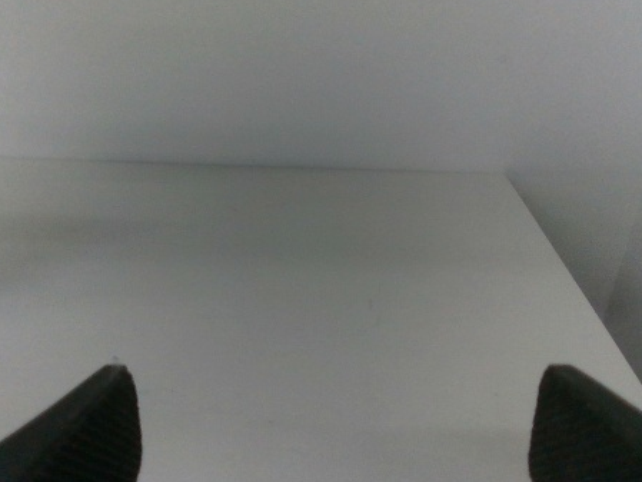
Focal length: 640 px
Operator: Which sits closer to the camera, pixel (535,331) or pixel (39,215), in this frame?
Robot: The nearer one is pixel (535,331).
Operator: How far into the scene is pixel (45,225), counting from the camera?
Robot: Depth: 51.6cm.
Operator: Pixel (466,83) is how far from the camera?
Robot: 60.6cm from the camera.
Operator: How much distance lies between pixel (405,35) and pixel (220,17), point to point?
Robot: Looks like 16.4cm.
